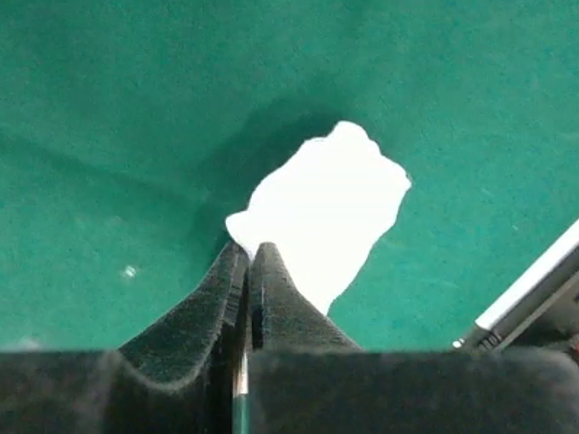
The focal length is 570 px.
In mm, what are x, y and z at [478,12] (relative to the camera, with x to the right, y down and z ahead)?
(52, -56, 153)

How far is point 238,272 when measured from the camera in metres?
0.123

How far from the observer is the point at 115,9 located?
0.121m

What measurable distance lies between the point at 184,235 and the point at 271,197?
0.090ft

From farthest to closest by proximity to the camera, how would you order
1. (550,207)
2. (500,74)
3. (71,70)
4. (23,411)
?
(550,207), (500,74), (71,70), (23,411)

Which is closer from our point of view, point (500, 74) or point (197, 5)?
point (197, 5)

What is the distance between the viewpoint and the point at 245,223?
0.162m

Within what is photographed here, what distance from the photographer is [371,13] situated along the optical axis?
0.142 meters

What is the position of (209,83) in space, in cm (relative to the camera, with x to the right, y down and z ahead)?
(-2.0, -3.3, 13.8)

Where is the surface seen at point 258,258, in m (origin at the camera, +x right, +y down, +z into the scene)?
(-0.007, 0.009, 0.134)

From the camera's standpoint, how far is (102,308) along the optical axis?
0.557 ft

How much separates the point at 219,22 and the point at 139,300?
88mm

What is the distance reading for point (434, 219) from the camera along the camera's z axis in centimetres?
19.6

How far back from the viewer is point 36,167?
5.37 inches

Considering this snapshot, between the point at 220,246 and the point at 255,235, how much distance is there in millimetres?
15

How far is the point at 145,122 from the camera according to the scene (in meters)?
0.139

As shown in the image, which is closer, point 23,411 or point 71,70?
point 23,411

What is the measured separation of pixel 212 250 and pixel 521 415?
0.470ft

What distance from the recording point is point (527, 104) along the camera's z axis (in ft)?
0.588

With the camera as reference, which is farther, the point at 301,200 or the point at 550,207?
the point at 550,207

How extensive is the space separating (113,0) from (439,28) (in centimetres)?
8.5

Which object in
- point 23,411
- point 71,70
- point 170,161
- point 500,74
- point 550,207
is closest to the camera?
point 23,411

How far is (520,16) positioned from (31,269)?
0.153 metres
